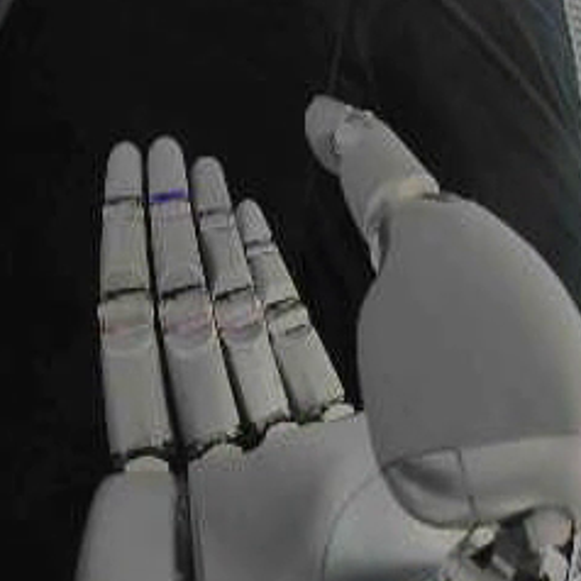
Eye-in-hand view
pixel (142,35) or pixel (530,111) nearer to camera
pixel (142,35)

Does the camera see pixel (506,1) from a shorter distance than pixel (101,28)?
no

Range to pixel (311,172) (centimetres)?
roughly 58.4 cm

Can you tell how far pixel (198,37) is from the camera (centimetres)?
roughly 51.8 cm

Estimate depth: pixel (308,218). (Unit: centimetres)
roughly 58.2 cm

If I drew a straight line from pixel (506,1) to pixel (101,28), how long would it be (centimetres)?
roughly 122.1 cm

